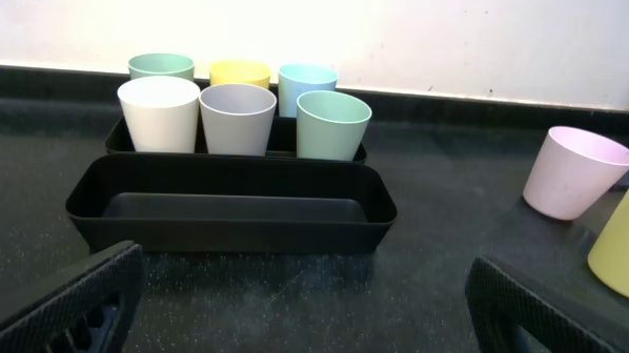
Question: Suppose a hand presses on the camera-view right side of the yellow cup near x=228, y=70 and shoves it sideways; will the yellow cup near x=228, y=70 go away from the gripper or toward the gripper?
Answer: Away from the gripper.

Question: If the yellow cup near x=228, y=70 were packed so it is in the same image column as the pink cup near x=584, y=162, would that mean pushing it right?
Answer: Yes.

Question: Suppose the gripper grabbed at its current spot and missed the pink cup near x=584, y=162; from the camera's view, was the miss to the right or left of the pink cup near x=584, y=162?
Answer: Left.

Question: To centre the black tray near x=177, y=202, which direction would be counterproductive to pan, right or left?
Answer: Right.

